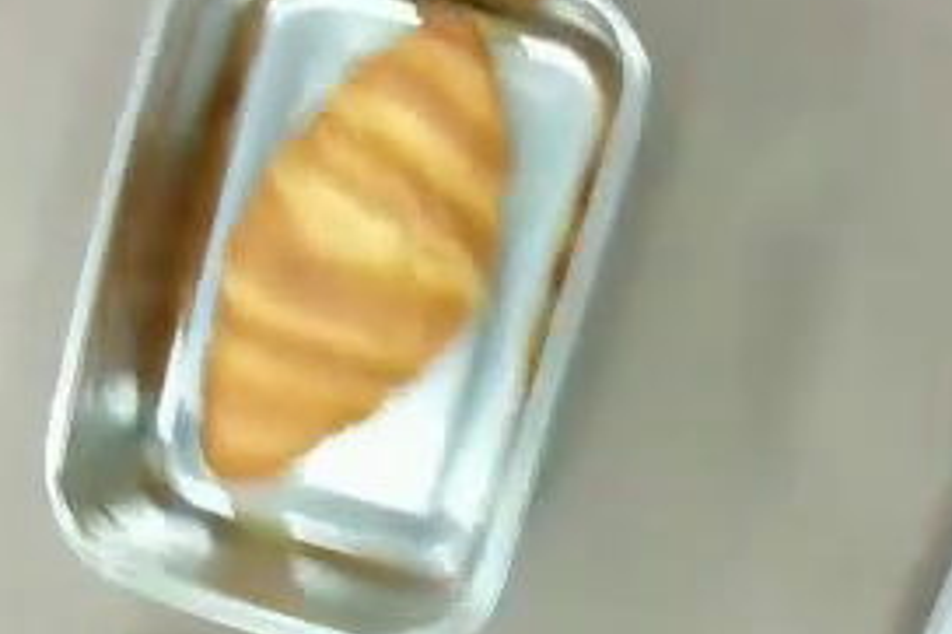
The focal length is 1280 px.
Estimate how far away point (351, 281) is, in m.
0.320
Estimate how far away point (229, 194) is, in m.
0.361
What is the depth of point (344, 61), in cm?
35.0
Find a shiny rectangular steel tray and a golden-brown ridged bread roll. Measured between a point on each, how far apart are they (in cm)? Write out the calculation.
Shiny rectangular steel tray: pixel (369, 555), depth ≈ 38.2 cm
Golden-brown ridged bread roll: pixel (362, 246), depth ≈ 31.8 cm
Difference in the image plane ≈ 8.3 cm
Depth difference = 38.2 − 31.8 = 6.4 cm
Straight-line distance = √(difference in the image plane² + depth difference²) = √(8.3² + 6.4²) = 10.5 cm
